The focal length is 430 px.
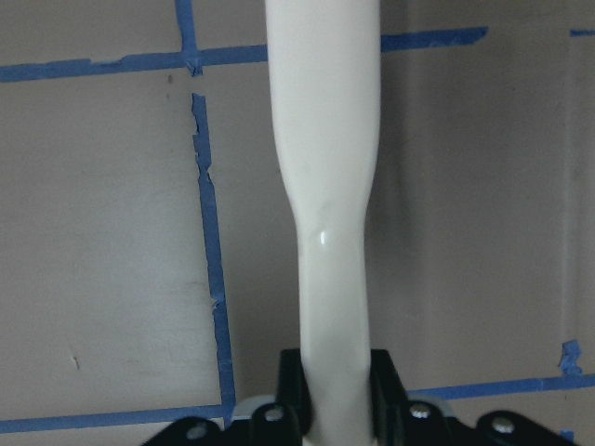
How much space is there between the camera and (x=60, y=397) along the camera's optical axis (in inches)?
11.95

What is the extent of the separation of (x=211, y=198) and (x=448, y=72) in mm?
171

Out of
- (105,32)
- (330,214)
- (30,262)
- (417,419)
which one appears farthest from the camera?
(30,262)

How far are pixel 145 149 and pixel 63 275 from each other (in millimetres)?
103

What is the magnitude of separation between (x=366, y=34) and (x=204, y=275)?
0.643 feet

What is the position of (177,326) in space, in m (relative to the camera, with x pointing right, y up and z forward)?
(-0.086, -0.072, 0.296)

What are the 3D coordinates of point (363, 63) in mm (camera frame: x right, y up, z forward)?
(21, 54, 147)

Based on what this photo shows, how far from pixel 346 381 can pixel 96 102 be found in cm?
23.3

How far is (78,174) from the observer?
10.99 inches

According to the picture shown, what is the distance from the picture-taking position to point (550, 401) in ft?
1.01

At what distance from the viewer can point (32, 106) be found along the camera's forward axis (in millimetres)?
272

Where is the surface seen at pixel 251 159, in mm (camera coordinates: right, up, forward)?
(-32, 41, 278)

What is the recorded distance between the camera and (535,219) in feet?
0.94

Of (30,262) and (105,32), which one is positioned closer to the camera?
(105,32)

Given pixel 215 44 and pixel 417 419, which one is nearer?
pixel 417 419

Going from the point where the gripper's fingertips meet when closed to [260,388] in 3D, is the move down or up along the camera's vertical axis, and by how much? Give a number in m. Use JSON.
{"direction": "down", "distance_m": 0.059}

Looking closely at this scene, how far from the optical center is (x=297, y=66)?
0.15 metres

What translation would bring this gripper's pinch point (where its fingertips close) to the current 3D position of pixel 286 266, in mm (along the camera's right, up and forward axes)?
(-22, 29, 130)

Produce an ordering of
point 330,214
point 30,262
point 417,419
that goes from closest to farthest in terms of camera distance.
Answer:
1. point 417,419
2. point 330,214
3. point 30,262

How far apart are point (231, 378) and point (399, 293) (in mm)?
132

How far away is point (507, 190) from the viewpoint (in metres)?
0.28

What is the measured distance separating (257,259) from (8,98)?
0.615ft

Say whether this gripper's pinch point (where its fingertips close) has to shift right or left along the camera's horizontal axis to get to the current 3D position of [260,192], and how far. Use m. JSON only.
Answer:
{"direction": "left", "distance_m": 0.039}

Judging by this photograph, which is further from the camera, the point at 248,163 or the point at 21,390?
the point at 21,390

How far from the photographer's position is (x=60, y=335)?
11.67 inches

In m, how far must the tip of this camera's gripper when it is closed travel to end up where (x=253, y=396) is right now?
0.17

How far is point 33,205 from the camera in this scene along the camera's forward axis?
282 millimetres
